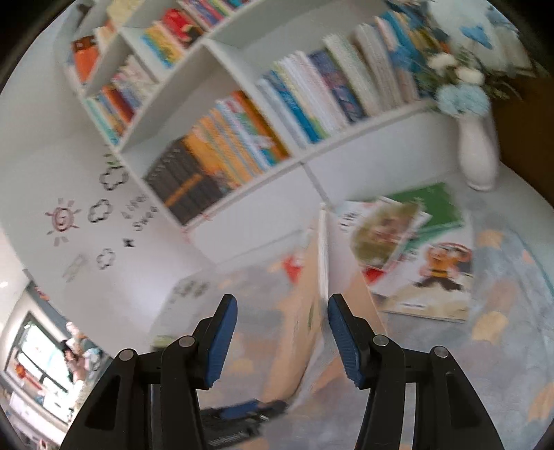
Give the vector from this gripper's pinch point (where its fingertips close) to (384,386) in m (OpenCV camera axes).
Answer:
(0.033, 0.009, -0.078)

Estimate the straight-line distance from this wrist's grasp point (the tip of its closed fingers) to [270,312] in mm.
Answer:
291

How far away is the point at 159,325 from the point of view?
0.68 m

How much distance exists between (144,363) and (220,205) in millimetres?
563

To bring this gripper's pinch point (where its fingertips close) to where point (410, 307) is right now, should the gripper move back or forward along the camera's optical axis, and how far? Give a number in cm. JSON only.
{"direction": "forward", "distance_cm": 10.7}

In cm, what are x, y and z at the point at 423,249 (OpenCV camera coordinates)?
(23.3, 0.7, 28.6)

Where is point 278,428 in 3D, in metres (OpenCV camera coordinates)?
(-0.001, 0.248, 0.209)

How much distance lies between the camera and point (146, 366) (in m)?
0.06

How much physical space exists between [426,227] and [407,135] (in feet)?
0.72

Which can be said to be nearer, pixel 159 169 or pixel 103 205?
pixel 159 169

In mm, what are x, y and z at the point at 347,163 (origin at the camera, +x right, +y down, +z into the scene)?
(156, -185, 441)

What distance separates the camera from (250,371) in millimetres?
315

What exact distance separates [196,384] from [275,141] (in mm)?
527

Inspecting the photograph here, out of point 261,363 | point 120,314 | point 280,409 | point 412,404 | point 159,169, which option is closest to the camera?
point 412,404

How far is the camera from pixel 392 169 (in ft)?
1.38

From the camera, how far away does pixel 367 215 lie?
0.41 metres

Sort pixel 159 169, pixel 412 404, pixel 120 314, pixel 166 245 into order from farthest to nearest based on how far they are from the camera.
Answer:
1. pixel 166 245
2. pixel 120 314
3. pixel 159 169
4. pixel 412 404

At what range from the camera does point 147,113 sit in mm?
450

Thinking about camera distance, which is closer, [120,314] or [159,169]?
[159,169]

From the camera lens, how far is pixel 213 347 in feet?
0.25

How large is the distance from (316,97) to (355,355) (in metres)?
0.50

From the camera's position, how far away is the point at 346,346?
0.269 ft

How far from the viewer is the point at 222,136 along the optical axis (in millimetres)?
497

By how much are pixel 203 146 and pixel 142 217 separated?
4.871ft

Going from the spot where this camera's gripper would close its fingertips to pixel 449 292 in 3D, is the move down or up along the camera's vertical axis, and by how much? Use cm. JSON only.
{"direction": "down", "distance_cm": 2.7}

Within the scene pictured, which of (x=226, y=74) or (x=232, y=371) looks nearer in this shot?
(x=232, y=371)

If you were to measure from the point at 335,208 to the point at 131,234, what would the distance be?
1685mm
